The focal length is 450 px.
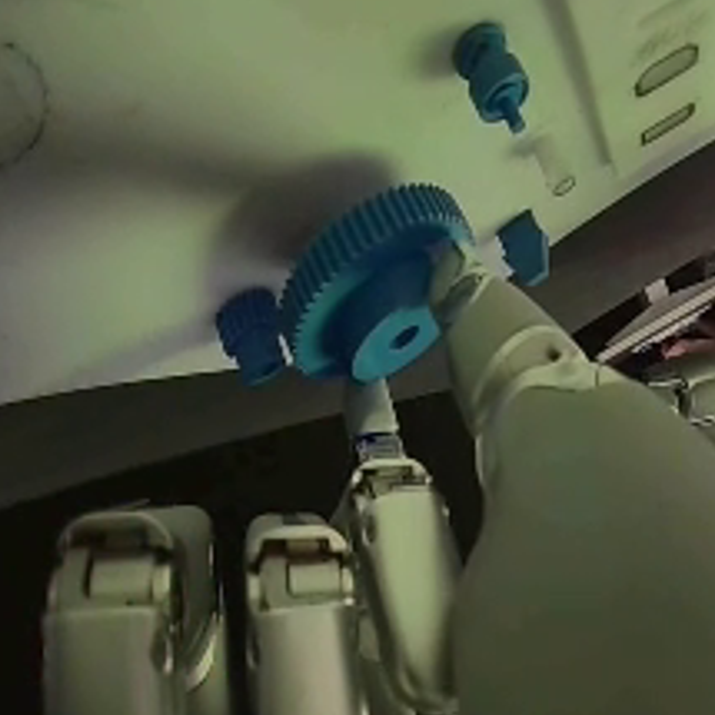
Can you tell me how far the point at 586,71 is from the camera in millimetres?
112

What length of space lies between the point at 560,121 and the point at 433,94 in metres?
0.06

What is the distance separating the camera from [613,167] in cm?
17.8

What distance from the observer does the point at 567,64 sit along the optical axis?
0.12 metres

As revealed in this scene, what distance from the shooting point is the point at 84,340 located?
0.13 metres

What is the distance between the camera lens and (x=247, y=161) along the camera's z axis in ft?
0.35

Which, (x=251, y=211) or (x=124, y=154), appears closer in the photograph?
(x=124, y=154)

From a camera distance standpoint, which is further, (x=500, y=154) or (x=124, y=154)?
(x=500, y=154)

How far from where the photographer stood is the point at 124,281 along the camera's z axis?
11.9 centimetres

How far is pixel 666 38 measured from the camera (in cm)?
10.2

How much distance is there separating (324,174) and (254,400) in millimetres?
167

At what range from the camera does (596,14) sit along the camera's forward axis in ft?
0.30

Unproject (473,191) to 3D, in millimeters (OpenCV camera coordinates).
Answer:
(42, -52, 165)

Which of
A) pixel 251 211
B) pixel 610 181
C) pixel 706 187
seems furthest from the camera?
pixel 706 187

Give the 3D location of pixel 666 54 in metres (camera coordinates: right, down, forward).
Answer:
(0.088, -0.081, 0.109)

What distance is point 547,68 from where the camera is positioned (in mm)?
116

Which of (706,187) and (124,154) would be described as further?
(706,187)

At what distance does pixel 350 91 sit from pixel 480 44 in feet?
0.10

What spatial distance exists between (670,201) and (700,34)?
19.4 centimetres

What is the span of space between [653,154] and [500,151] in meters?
0.09

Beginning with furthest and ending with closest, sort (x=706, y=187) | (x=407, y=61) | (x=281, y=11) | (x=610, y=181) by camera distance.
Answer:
(x=706, y=187), (x=610, y=181), (x=407, y=61), (x=281, y=11)

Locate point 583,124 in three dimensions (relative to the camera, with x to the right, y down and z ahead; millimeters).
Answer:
(77, -72, 146)

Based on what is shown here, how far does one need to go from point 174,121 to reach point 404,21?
4.9 cm
